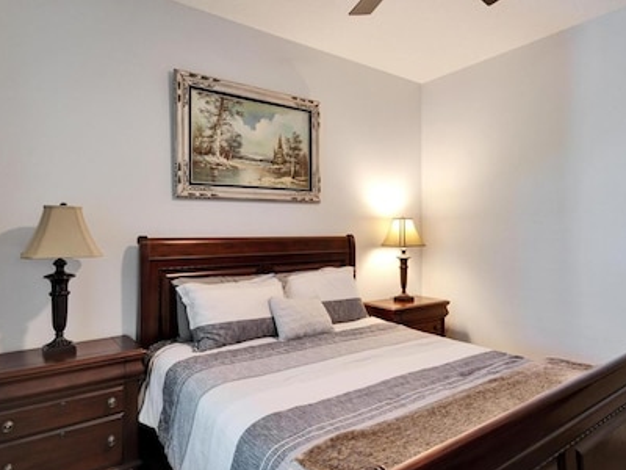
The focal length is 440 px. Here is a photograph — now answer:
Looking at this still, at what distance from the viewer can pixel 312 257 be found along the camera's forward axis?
3455 millimetres

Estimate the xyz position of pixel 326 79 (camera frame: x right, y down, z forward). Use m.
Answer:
(0.13, -1.26, 3.62)

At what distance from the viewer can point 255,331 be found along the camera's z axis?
263cm

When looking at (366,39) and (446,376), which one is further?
(366,39)

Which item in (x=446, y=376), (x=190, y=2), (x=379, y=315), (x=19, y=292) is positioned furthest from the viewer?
(x=379, y=315)

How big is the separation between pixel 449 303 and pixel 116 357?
274cm

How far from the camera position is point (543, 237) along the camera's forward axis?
3206 mm

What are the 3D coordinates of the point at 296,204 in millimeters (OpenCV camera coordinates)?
(-109, -234, 3474)

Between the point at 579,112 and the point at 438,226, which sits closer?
the point at 579,112

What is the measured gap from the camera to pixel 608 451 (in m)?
1.46

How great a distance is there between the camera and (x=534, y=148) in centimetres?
327

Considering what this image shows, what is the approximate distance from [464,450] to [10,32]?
288cm

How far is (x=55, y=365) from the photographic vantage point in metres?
2.17

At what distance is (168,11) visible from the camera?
9.62 feet

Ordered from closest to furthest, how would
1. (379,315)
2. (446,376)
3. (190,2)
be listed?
(446,376) → (190,2) → (379,315)

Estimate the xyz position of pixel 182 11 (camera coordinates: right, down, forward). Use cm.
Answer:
(-82, -143, 298)

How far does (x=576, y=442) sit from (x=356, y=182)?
2754 millimetres

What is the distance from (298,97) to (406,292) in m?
1.93

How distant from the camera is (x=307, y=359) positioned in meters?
2.22

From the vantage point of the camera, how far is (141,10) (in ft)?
9.35

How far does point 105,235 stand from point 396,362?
1817mm

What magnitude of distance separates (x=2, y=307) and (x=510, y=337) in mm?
3370

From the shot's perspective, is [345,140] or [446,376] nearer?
[446,376]
